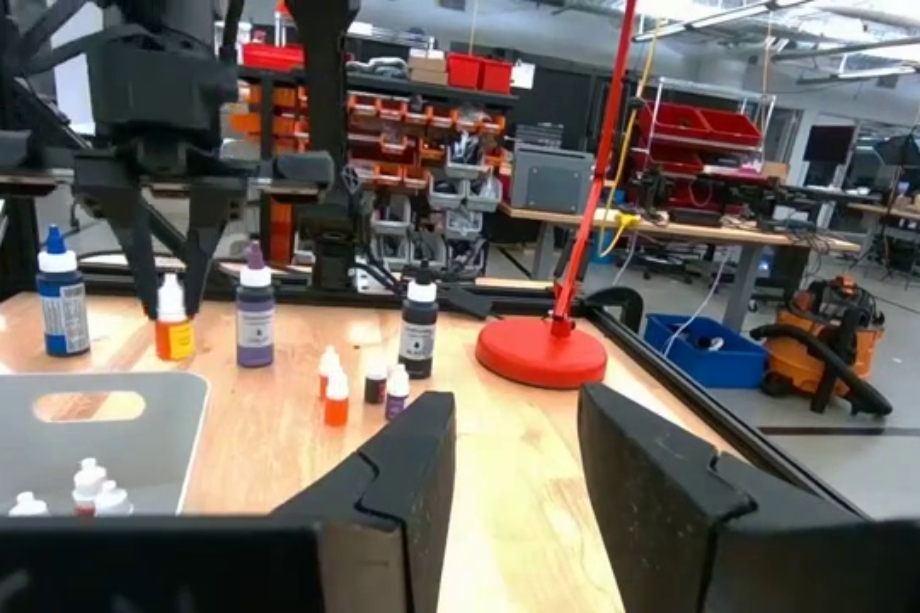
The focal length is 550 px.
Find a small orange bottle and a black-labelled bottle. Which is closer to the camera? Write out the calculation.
Small orange bottle: pixel (338, 382), depth ≈ 44.8 cm
Black-labelled bottle: pixel (421, 307), depth ≈ 52.6 cm
Comparison: 44.8 < 52.6
Closer to the camera: small orange bottle
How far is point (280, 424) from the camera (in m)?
0.44
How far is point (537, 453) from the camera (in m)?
0.44
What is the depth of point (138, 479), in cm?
34.7
